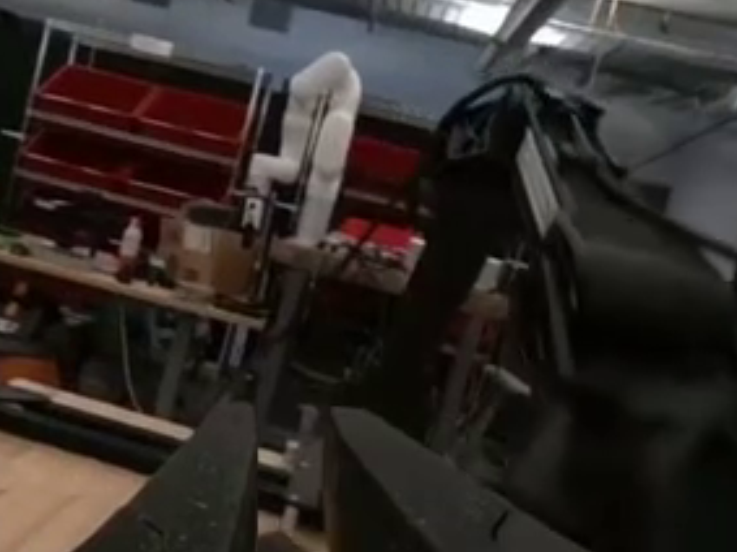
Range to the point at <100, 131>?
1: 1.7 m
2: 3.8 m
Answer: 2
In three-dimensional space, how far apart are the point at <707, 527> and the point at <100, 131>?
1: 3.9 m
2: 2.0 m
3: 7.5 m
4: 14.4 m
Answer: 1
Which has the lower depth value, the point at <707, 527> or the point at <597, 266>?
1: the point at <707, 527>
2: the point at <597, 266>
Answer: 1
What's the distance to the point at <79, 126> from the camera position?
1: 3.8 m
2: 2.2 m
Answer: 1
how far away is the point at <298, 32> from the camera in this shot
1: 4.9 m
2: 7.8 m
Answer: 1
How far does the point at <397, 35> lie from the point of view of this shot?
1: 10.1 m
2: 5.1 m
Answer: 2
